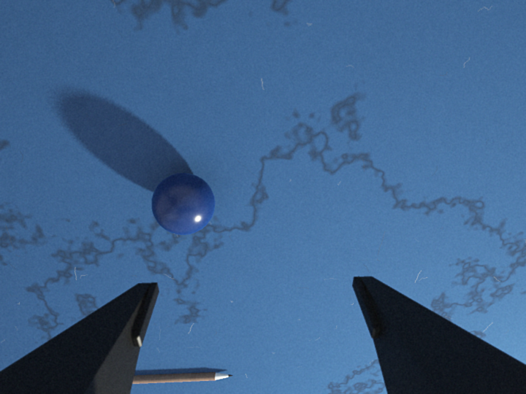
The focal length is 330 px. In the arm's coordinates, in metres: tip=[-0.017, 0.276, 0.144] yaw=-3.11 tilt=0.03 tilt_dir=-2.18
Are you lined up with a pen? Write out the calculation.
Pen: pixel (178, 377)
Going straight down, the gripper lands at: (249, 161)
Gap right in the picture ~ -0.080 m
Gap up in the picture ~ -0.233 m
Picture right, in the arm's axes = (cos(yaw), sin(yaw)) = (cos(-3.11), sin(-3.11)) = (-1.000, -0.032)
Picture up, in the arm's axes = (-sin(yaw), cos(yaw)) = (0.032, -1.000)
Move = gap right * picture right + gap up * picture up = -0.080 * (-1.000, -0.032) + (-0.233) * (0.032, -1.000) = (0.073, 0.236) m
Target = tip + move = (-0.017, 0.276) + (0.073, 0.236) = (0.056, 0.512) m
Length of the move = sqrt(0.073**2 + 0.236**2) = 0.247 m
Lined up (within 0.02 m)? 0.247 >= 0.02, so no
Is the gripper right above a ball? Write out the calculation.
Ball: pixel (183, 203)
Going straight down, the gripper lands at: (249, 161)
Gap right in the picture ~ -0.043 m
Gap up in the picture ~ -0.012 m
Picture right, in the arm's axes = (cos(yaw), sin(yaw)) = (cos(-3.11), sin(-3.11)) = (-1.000, -0.032)
Picture up, in the arm's axes = (-sin(yaw), cos(yaw)) = (0.032, -1.000)
Move = gap right * picture right + gap up * picture up = -0.043 * (-1.000, -0.032) + (-0.012) * (0.032, -1.000) = (0.043, 0.013) m
Target = tip + move = (-0.017, 0.276) + (0.043, 0.013) = (0.026, 0.289) m
Length of the move = sqrt(0.043**2 + 0.013**2) = 0.045 m
Lined up (within 0.02 m)? 0.045 >= 0.02, so no
